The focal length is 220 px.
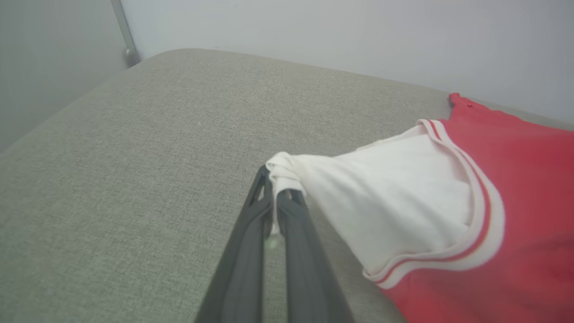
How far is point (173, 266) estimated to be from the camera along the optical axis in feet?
0.494

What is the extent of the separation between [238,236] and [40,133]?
317mm

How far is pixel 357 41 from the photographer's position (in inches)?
21.15

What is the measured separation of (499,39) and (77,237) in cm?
78.4

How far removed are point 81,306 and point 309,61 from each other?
0.611 meters

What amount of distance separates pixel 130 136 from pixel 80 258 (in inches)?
4.85

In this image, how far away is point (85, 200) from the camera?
17.7 centimetres

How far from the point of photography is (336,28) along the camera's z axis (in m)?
0.527

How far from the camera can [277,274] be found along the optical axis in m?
0.152

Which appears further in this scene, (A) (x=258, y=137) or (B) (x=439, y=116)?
(B) (x=439, y=116)

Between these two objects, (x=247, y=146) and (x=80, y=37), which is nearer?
(x=247, y=146)

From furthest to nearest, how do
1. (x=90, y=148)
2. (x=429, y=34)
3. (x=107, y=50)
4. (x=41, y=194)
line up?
1. (x=107, y=50)
2. (x=429, y=34)
3. (x=90, y=148)
4. (x=41, y=194)

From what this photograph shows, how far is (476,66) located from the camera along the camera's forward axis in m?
0.513

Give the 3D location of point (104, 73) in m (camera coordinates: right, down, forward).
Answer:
(-0.513, -0.231, 0.601)

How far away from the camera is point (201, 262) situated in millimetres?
153

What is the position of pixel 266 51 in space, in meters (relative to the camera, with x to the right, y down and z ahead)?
(-0.053, -0.283, 0.600)

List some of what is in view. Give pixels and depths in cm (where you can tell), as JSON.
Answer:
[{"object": "pale wall", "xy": [358, 36], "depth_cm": 52.9}, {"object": "white sleeve", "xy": [403, 202]}, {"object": "metal pole", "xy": [123, 31], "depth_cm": 62.7}]

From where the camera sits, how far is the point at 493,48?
0.482 meters
